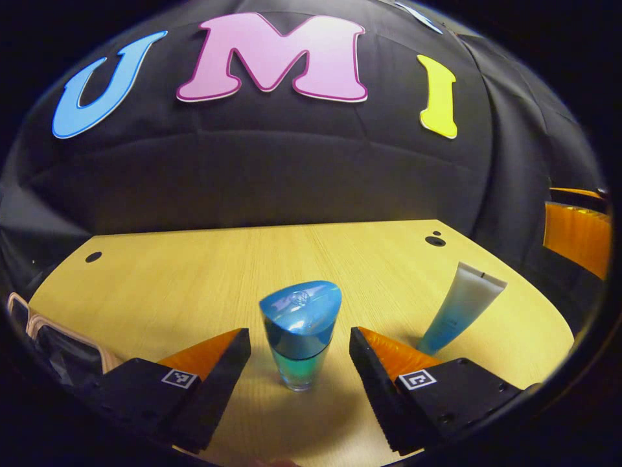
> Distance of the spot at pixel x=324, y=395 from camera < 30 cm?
Yes.
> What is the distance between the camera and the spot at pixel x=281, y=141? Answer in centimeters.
About 34.9 cm.
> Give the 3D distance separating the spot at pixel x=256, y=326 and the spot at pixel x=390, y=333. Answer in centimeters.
About 16.1 cm.
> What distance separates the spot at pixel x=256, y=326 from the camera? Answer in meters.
About 0.219 m.
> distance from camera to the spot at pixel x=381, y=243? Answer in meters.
About 0.425 m.
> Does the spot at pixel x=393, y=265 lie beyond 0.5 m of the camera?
No.
